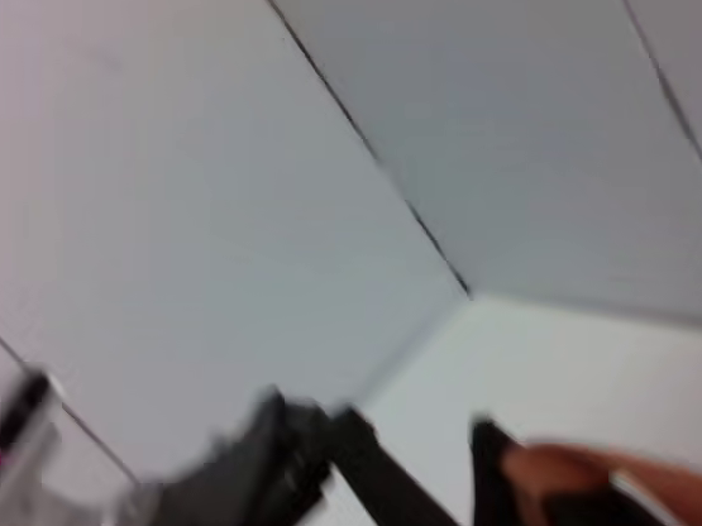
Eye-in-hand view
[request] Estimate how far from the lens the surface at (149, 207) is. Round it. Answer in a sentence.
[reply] In camera coordinates, the surface at (149, 207) has a depth of 0.77 m.
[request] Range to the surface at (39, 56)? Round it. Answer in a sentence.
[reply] The surface at (39, 56) has a depth from the camera of 0.72 m.
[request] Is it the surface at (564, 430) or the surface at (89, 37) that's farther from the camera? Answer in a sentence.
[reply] Between the surface at (564, 430) and the surface at (89, 37), the one lying at greater depth is the surface at (89, 37).
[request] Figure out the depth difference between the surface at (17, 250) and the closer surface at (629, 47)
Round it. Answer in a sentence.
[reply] The depth offset of the surface at (17, 250) relative to the surface at (629, 47) is 0.25 m.
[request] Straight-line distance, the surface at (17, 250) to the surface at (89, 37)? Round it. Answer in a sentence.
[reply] The surface at (89, 37) lies at a distance from the surface at (17, 250) of about 0.21 m.
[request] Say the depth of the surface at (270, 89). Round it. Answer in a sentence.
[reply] The distance between the lens and the surface at (270, 89) is 0.81 m.
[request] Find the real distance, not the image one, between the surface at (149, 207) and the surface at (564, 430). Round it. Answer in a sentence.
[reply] The vector from the surface at (149, 207) to the surface at (564, 430) has a length of 0.44 m.
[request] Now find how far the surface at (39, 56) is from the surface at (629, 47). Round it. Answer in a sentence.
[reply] Taking depth into account, the surface at (629, 47) and the surface at (39, 56) are 0.52 m apart.
